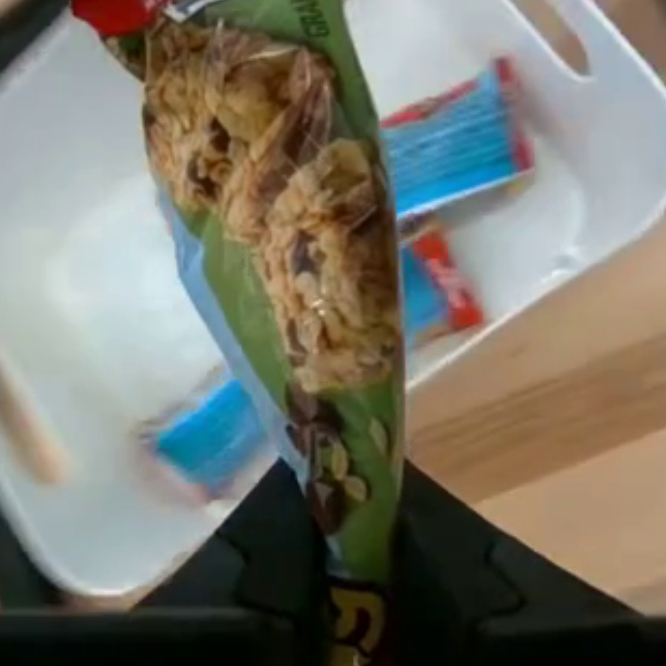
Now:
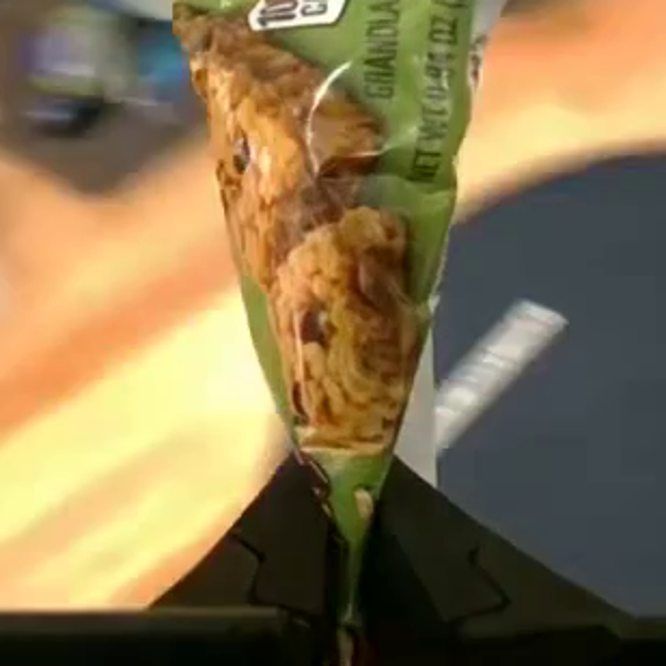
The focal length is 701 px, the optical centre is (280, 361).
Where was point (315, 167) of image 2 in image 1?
moved
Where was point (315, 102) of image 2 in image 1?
moved
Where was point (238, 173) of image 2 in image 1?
moved
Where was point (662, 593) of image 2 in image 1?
out of view
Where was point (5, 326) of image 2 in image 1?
[594, 293]
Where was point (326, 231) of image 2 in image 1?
moved
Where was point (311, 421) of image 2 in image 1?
moved
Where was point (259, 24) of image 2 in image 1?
moved
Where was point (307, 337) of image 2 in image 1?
moved
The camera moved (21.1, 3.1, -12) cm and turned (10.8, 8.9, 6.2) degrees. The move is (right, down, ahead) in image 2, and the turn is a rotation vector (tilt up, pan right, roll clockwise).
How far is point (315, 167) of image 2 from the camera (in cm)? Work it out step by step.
Same point in image 1: it moved, so can't triangulate
Estimated depth ≈ 7.7 cm
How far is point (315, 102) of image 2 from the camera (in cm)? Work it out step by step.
Same point in image 1: it moved, so can't triangulate
Estimated depth ≈ 7.8 cm
